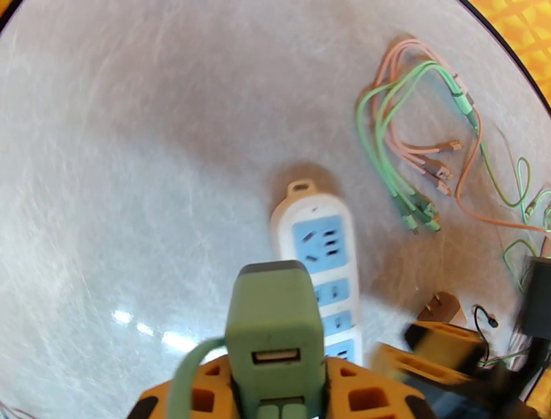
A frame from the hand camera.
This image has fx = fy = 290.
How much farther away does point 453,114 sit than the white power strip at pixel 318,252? 1.9 in
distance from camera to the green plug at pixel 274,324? 2.7 in
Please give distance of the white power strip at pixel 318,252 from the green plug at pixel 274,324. 4.6 in
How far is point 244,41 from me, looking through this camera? 7.3 in
